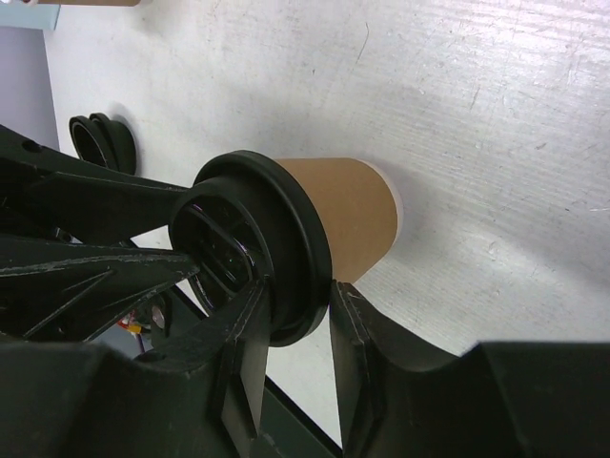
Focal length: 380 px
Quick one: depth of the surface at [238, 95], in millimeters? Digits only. 282
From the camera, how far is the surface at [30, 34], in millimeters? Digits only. 549
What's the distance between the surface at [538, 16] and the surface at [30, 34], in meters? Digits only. 0.669
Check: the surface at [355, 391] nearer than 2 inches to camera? no
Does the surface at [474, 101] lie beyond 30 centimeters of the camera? no
